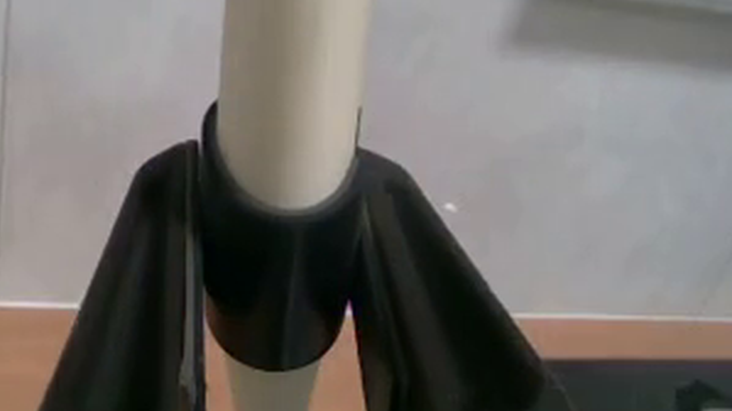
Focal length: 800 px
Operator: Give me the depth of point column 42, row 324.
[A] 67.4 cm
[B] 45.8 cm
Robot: A
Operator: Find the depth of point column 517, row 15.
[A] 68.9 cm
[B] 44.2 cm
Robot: A
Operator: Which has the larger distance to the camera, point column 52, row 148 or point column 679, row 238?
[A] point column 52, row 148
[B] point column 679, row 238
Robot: B
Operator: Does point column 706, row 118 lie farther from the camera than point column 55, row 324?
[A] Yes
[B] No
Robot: A
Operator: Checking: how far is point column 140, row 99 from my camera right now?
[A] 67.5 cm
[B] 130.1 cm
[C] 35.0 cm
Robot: A
